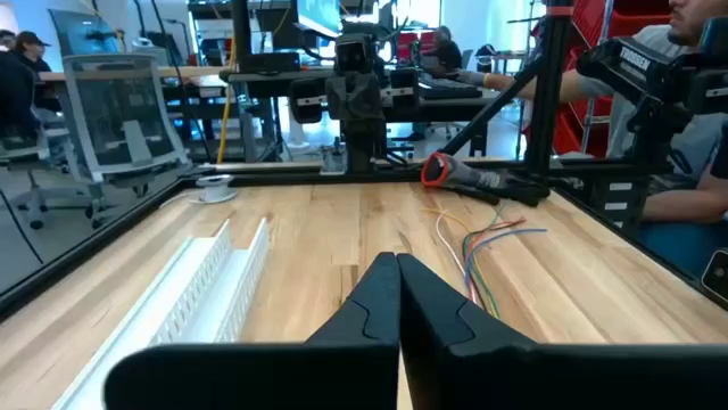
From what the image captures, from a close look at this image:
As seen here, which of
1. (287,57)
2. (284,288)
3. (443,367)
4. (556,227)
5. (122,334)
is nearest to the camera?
(443,367)

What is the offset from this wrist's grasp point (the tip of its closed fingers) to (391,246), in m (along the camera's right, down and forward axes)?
(0.023, 0.031, 0.378)

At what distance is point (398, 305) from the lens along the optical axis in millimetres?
72

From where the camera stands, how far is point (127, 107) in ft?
6.868

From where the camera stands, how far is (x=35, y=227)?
7.497ft

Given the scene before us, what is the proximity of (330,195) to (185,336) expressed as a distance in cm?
36.1

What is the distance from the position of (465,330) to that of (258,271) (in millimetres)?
401

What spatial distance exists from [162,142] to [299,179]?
74.90 inches

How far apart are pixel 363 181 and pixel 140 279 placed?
407mm

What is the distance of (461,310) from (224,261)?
430 mm

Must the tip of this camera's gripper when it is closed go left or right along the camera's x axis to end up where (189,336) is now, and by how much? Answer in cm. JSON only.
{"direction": "left", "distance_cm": 17.5}

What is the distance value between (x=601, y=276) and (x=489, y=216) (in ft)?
0.585

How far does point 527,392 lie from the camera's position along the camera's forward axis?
0.038 meters

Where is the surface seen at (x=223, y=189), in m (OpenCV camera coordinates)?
(-0.266, -0.035, 0.683)

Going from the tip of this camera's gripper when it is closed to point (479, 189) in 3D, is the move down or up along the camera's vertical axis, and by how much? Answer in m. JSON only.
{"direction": "up", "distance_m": 0.052}

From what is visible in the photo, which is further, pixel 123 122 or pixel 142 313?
pixel 123 122

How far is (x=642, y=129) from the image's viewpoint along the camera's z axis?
2.450 feet

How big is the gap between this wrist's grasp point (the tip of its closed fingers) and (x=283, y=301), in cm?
30.4

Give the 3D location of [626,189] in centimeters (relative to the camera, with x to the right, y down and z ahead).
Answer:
(55.7, -4.0, 78.5)

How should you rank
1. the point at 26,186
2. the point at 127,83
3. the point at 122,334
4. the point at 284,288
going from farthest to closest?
the point at 26,186
the point at 127,83
the point at 284,288
the point at 122,334

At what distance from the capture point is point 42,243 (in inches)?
82.58

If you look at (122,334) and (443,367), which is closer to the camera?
(443,367)

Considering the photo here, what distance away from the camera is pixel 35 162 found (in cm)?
249.2

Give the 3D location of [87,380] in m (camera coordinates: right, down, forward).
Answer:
(-0.227, 0.140, 0.295)

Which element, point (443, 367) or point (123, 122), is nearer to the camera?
point (443, 367)

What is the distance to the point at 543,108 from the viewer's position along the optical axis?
0.704 m

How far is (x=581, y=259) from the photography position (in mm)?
449
